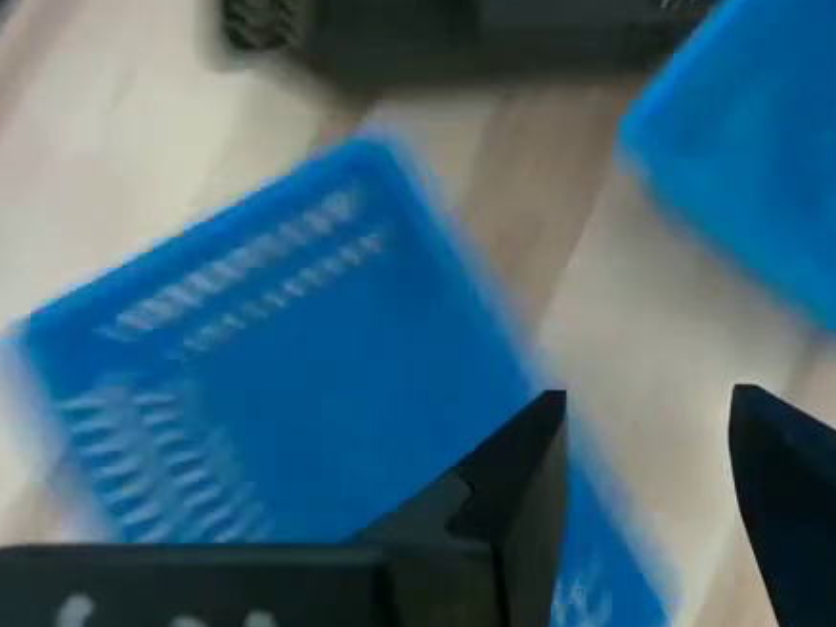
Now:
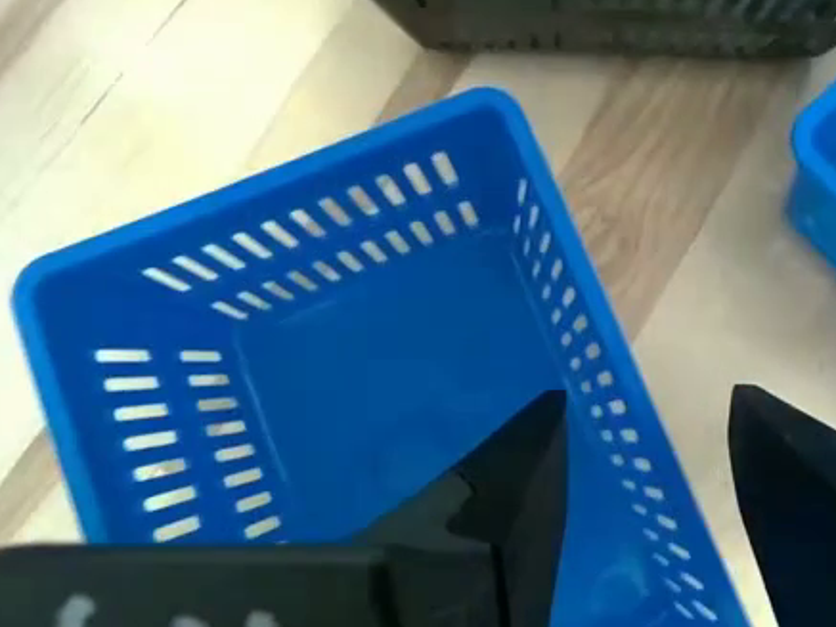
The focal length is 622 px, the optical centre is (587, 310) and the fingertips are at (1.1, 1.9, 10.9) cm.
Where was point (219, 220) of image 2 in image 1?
[155, 275]
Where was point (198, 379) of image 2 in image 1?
[160, 417]
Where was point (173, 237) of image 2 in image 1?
[122, 293]
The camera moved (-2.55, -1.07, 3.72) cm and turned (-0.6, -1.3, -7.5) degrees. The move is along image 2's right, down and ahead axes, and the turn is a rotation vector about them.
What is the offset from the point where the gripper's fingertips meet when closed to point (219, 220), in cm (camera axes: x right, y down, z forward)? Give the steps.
In image 1: (155, 275)
Lens distortion: too large to triangulate
Depth by eye ≈ 13.1 cm
Right of the camera = (x - centre x) * depth / focal length = (219 - 587) * 13.1 / 622 = -7.8 cm
Down from the camera = (y - centre y) * depth / focal length = (220 - 310) * 13.1 / 622 = -1.9 cm
From the fingertips = (right, down, depth) - fingertips = (-7.8, -1.9, 13.1) - (1.1, 1.9, 10.9) = (-8.9, -3.8, 2.2) cm
Is that point where the fingertips would close? no
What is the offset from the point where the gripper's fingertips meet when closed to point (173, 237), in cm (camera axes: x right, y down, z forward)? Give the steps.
In image 1: (122, 293)
Lens distortion: too large to triangulate
Depth by eye ≈ 13.0 cm
Right of the camera = (x - centre x) * depth / focal length = (173 - 587) * 13.0 / 622 = -8.7 cm
Down from the camera = (y - centre y) * depth / focal length = (237 - 310) * 13.0 / 622 = -1.5 cm
From the fingertips = (right, down, depth) - fingertips = (-8.7, -1.5, 13.0) - (1.1, 1.9, 10.9) = (-9.8, -3.4, 2.1) cm
Is that point where the fingertips would close? no
